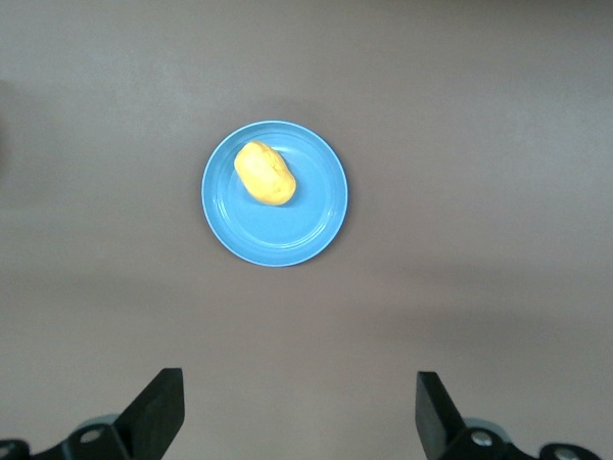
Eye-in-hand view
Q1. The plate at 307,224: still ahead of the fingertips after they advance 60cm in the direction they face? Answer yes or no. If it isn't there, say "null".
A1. no

